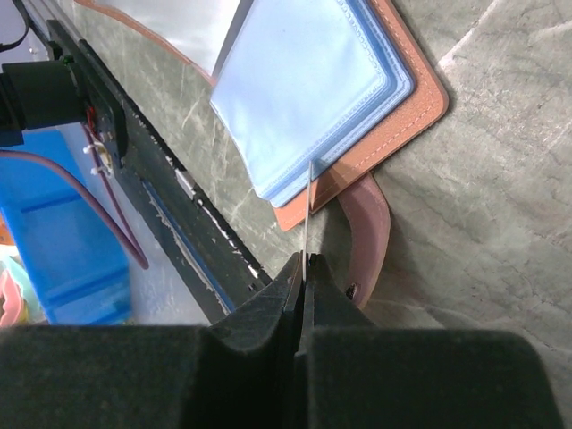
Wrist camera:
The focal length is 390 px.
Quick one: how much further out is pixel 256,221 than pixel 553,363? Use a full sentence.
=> The distance from the camera to pixel 256,221 minus the distance to pixel 553,363 comes out to 12.0 centimetres.
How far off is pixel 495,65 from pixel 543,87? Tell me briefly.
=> The distance separating pixel 543,87 and pixel 495,65 is roughly 1.3 centimetres.
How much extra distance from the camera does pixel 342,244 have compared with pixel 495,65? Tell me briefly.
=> Relative to pixel 495,65, pixel 342,244 is further back by 7.1 centimetres.
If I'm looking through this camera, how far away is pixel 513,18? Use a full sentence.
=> The estimated depth of pixel 513,18 from the camera is 8.5 centimetres.
